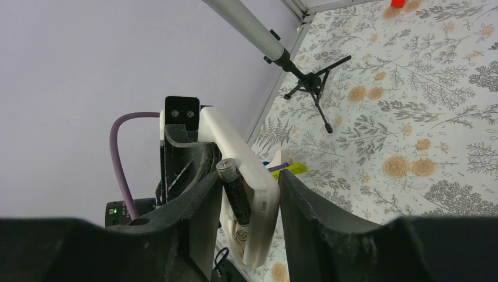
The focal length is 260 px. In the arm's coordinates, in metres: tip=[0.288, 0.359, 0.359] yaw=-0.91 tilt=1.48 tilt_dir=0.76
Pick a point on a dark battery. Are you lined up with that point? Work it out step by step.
Dark battery: at (232, 179)
Going straight down, the gripper lands at: (425, 249)
Offset right in the picture ≈ 0.008 m (measured parallel to the ground, though from here the point appears left of the landing spot)
Offset up in the picture ≈ -0.013 m (measured parallel to the ground, though from here the point appears above the landing spot)
Picture right, in the arm's axes = (cos(yaw), sin(yaw)) = (cos(-0.91), sin(-0.91)) = (0.614, -0.790)
Picture up, in the arm's axes = (-sin(yaw), cos(yaw)) = (0.790, 0.614)
Move = offset right × picture right + offset up × picture up = 0.008 × (0.614, -0.790) + (-0.013) × (0.790, 0.614) = (-0.005, -0.014) m
Target = tip + move = (0.288, 0.359) + (-0.005, -0.014) = (0.283, 0.345) m
Length of the move = √((-0.005)² + (-0.014)²) = 0.015 m
Lined up (within 0.02 m)? 0.015 < 0.02, so yes
